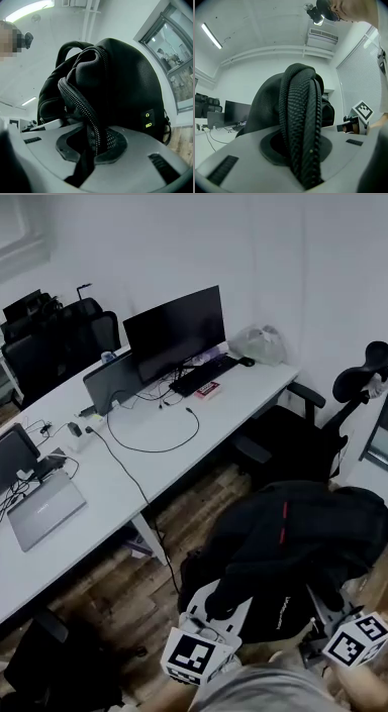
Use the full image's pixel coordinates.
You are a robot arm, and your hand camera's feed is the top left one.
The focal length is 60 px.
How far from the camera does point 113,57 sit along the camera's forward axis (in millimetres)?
89

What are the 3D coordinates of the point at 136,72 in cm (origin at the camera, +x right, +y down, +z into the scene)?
(7.8, -4.6, 9.5)

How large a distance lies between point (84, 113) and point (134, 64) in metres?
0.128

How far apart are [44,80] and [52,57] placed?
0.928m

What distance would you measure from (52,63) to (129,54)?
2.582 meters

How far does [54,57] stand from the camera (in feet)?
5.038

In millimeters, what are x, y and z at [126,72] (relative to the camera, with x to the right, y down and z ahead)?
(56, -44, 96)

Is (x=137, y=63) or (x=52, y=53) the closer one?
(x=137, y=63)

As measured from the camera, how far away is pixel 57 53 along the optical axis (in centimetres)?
150.1

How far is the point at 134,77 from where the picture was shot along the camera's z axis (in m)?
0.096

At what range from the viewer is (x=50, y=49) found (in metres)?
1.298

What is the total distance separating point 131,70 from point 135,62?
1.9cm

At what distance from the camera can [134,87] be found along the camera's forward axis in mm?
98

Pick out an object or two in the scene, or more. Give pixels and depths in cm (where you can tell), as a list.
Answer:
- small black tag [147, 120]
- black toothed zip [80, 107]: 8.7 cm

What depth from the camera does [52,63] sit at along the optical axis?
64.01 inches

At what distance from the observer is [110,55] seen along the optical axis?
0.088 meters
